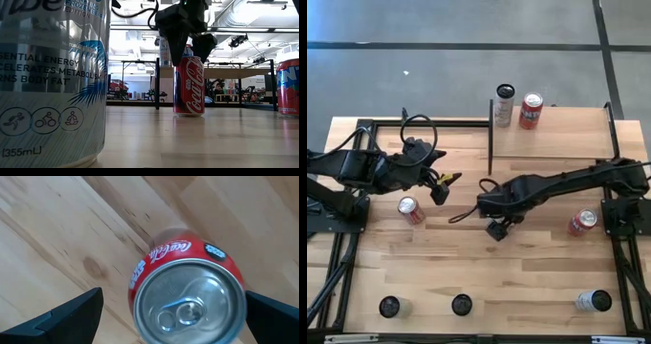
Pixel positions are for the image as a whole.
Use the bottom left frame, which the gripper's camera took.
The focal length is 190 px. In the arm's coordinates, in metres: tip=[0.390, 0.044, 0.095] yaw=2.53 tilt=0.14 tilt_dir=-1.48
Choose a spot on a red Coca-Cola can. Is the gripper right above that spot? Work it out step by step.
Red Coca-Cola can: pixel (186, 299)
Spot straight below the gripper: (176, 297)
Offset right in the image ≈ 0.004 m
Offset up in the image ≈ 0.008 m
Image right, in the arm's axes = (cos(yaw), sin(yaw)) = (cos(2.53), sin(2.53)) = (-0.819, 0.574)
Image up, in the arm's axes = (-sin(yaw), cos(yaw)) = (-0.574, -0.819)
Move = offset right * image right + offset up * image up = 0.004 * (-0.819, 0.574) + 0.008 * (-0.574, -0.819) = (-0.008, -0.004) m
Goal = tip + move = (0.390, 0.044) + (-0.008, -0.004) = (0.382, 0.040) m
Length of the move = sqrt((-0.008)^2 + (-0.004)^2) = 0.009 m
Lined up (within 0.02 m)? 0.009 < 0.02, so yes
